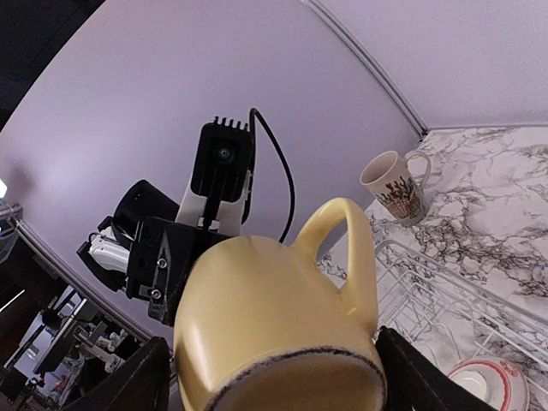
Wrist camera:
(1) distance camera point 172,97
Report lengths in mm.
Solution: It's 688 millimetres away.
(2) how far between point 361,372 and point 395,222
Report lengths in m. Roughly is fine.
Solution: They're about 0.60 metres apart.
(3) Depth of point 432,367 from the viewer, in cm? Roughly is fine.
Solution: Depth: 6 centimetres.
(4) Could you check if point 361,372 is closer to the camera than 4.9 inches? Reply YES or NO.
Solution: YES
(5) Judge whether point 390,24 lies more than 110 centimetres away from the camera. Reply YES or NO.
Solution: NO
